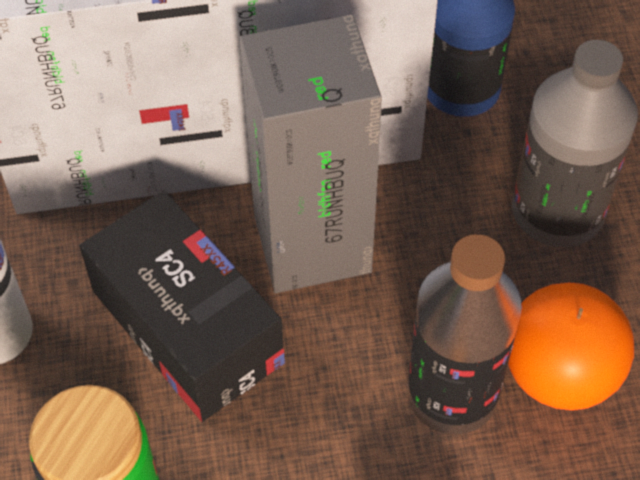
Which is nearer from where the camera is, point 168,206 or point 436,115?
point 168,206

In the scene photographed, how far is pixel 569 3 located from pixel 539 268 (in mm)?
260

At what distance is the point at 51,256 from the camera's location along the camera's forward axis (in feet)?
3.139

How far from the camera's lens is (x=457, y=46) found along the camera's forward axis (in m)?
0.958

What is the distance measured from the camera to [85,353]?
2.999 ft

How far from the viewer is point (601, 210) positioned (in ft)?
3.062

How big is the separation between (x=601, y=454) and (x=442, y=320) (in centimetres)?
17.8

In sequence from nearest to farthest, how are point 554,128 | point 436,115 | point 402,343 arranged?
point 554,128 < point 402,343 < point 436,115

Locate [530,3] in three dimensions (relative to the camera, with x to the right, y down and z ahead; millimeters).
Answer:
(174, -195, 1087)

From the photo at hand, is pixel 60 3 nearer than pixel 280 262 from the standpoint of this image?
Yes

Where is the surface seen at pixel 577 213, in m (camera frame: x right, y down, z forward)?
(0.180, -0.019, 0.922)

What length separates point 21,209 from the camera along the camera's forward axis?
3.188 feet

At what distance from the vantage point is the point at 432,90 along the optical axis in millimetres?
1018

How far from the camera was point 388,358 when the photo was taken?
0.911 m

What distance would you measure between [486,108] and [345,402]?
274 millimetres

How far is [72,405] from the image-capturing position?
751mm

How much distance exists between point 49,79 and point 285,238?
18.6 centimetres
